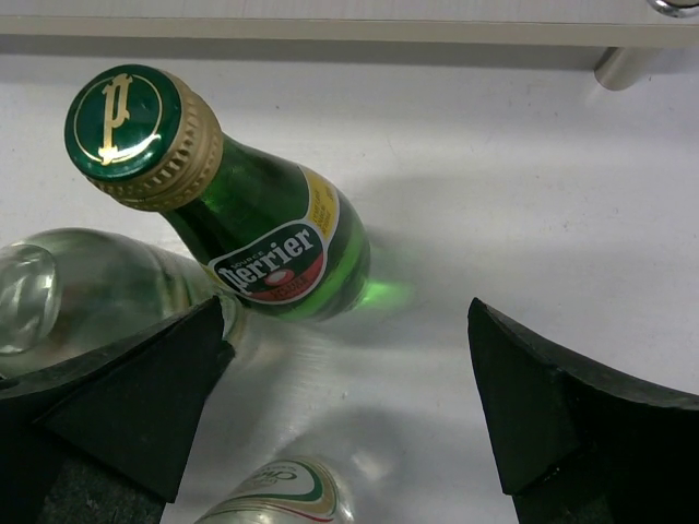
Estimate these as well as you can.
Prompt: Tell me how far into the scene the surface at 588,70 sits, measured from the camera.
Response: 26.3 cm

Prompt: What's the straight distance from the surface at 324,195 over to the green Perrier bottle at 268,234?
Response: 3.6 cm

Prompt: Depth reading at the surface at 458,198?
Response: 25.9 cm

